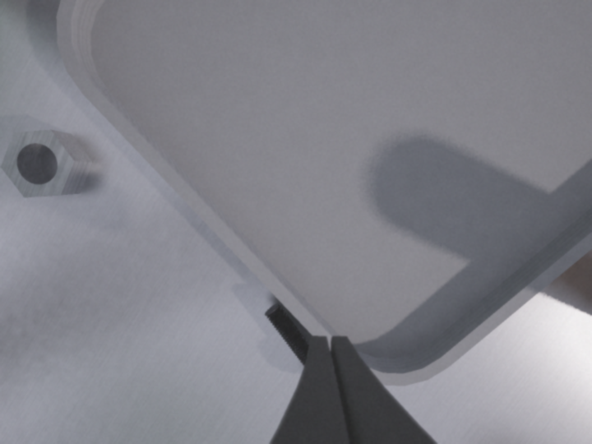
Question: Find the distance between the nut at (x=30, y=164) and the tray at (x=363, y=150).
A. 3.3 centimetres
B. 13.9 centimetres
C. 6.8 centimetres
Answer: B.

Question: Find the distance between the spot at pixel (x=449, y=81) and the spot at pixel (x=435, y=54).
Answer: 1.2 centimetres

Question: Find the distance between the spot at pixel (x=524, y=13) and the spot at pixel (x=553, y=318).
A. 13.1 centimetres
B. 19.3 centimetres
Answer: A.

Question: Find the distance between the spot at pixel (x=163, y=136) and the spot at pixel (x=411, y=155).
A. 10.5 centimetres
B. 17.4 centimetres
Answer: A.

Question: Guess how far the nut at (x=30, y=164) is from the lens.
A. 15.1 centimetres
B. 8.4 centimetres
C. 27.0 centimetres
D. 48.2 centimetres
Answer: A.

